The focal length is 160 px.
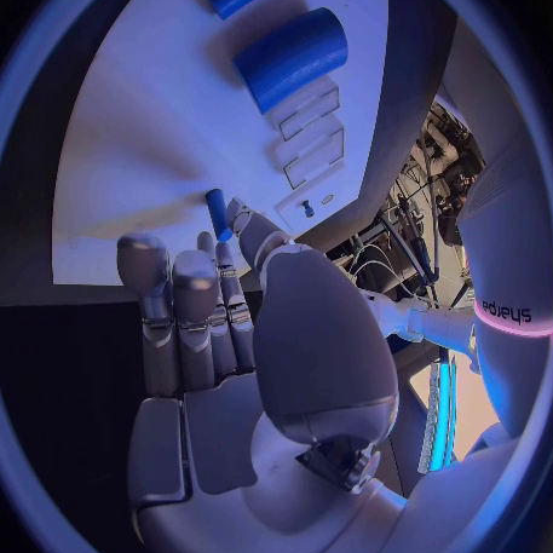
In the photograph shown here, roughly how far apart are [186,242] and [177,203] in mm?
65

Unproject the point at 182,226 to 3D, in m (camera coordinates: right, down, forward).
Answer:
(-0.107, -0.046, 0.163)

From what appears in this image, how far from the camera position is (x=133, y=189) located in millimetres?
91

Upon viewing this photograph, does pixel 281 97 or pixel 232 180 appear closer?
pixel 281 97

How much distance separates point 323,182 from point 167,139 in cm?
20.1

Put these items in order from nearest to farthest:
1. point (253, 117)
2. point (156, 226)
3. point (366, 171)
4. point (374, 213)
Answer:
point (253, 117) < point (156, 226) < point (366, 171) < point (374, 213)

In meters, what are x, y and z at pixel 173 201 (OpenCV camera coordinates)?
(-0.096, -0.057, 0.128)

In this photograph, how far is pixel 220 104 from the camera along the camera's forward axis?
0.082 m

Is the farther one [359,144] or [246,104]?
[359,144]

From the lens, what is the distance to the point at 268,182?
0.174m

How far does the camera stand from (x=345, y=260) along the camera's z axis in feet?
5.066

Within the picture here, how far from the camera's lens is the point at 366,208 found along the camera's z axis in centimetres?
44.3

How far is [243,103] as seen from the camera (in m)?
0.088

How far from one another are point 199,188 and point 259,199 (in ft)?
0.263

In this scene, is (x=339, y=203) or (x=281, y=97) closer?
(x=281, y=97)

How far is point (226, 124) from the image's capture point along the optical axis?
96mm

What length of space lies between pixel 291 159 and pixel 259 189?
0.055m

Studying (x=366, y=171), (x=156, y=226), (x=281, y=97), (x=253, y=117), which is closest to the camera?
(x=281, y=97)

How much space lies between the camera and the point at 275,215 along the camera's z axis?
0.796 feet

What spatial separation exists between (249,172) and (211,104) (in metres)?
0.072

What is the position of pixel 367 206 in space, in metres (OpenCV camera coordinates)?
(0.271, -0.166, 0.428)

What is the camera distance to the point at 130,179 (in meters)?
0.083

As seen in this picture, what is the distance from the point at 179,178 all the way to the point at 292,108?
10.3 cm
